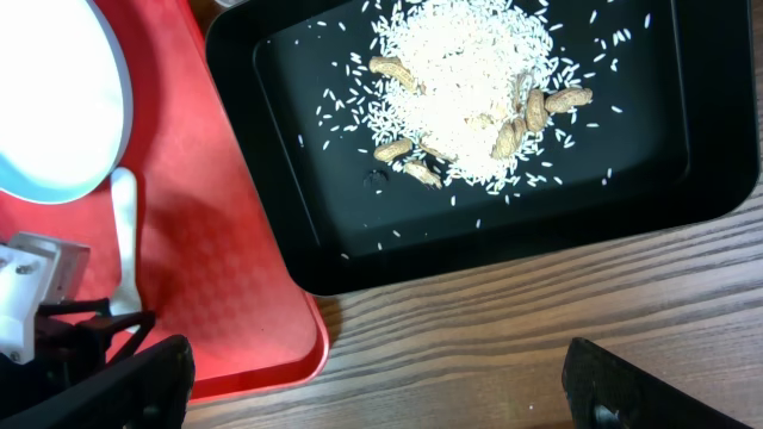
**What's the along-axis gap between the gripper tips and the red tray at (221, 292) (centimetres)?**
19.4cm

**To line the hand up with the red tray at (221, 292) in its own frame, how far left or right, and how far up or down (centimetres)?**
13.3cm left, 12.4cm down

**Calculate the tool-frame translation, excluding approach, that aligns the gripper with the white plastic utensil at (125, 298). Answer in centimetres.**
22.5cm left, 13.9cm down

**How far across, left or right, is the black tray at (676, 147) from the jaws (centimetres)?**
17.7cm right

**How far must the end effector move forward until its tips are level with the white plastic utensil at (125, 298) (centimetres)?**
20.4cm

